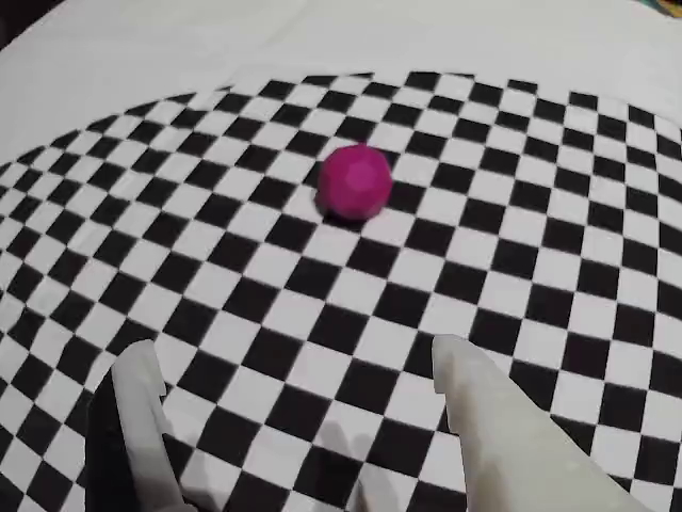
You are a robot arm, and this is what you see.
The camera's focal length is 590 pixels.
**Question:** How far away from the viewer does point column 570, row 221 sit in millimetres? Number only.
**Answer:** 271

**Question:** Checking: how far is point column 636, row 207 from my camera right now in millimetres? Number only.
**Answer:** 277

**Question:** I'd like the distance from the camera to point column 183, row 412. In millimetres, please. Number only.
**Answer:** 208

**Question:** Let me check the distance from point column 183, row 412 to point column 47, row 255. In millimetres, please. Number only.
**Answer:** 125

